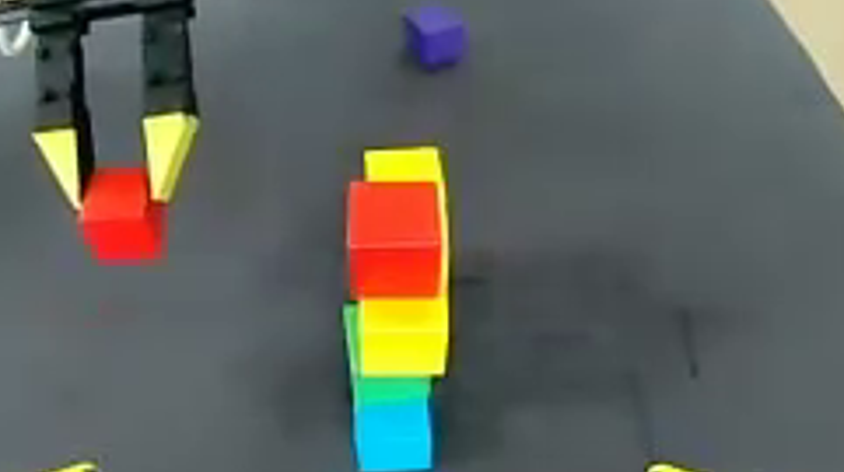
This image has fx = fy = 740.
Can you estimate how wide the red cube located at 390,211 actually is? 2.9cm
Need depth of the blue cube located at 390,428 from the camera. 28.9cm
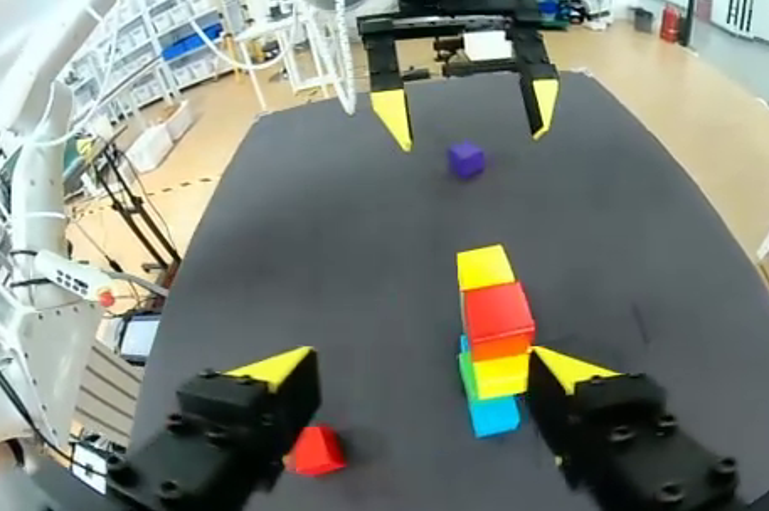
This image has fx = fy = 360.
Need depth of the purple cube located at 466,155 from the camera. 40.9cm
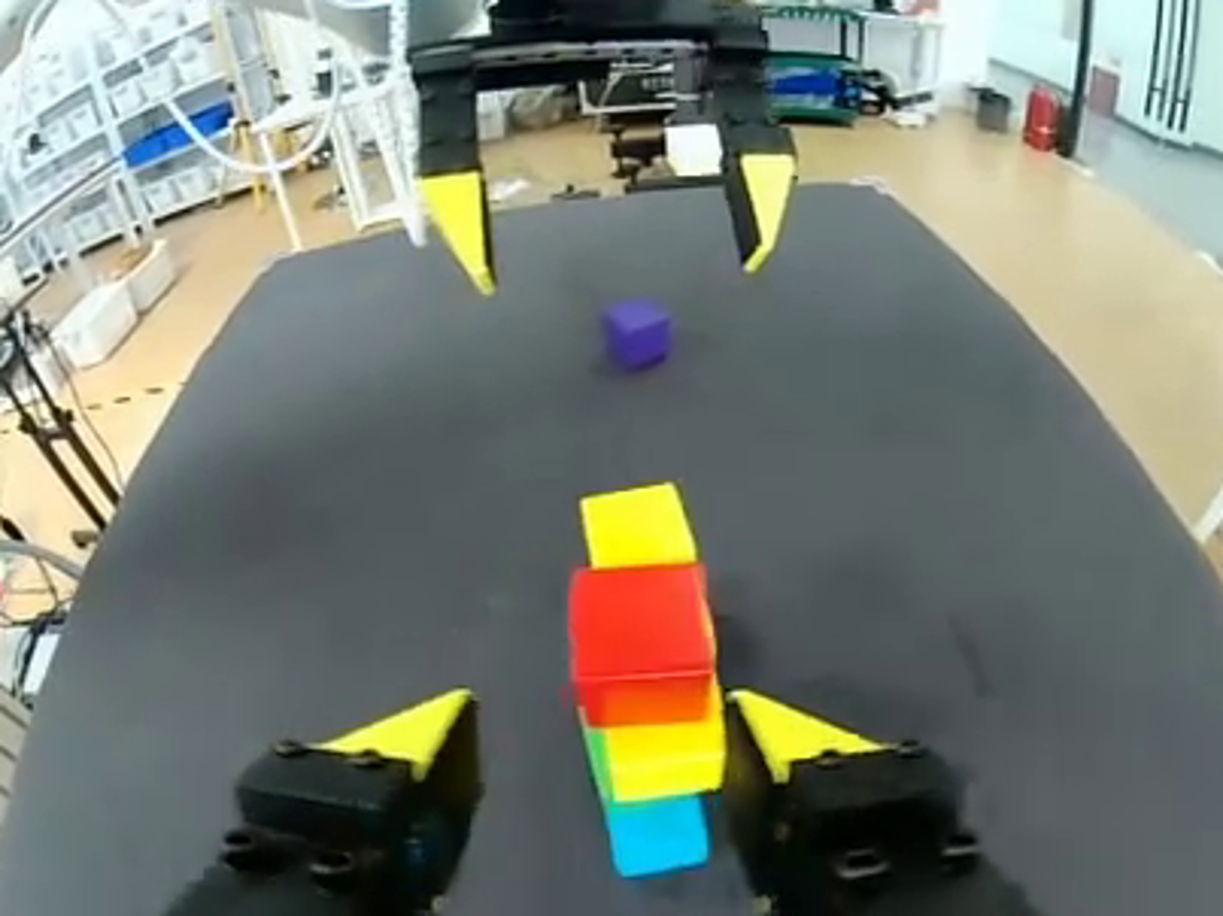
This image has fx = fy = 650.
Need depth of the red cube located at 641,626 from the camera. 13.7cm
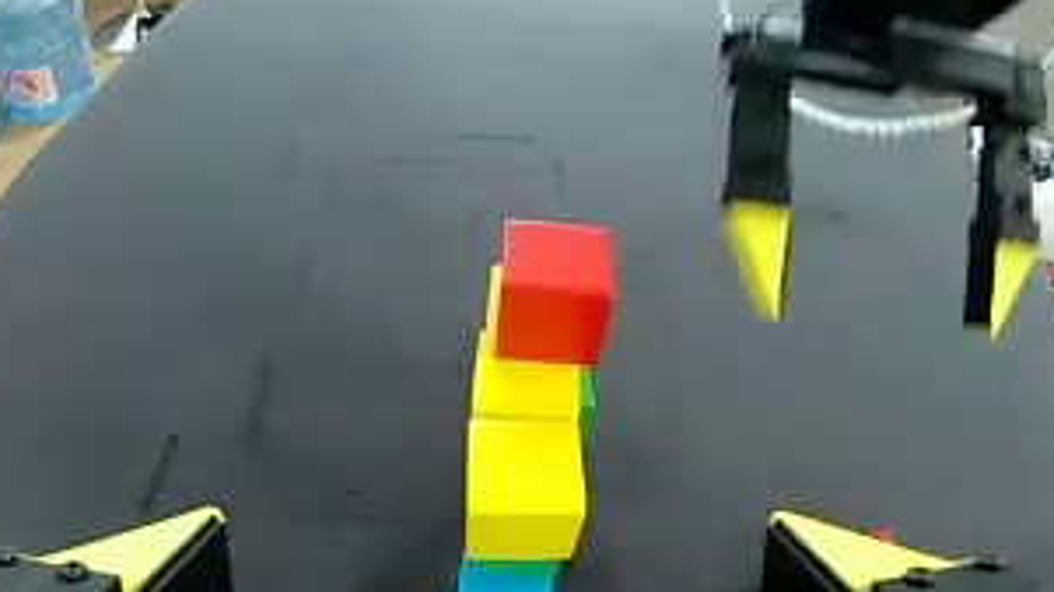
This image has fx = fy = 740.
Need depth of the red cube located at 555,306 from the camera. 20.0cm
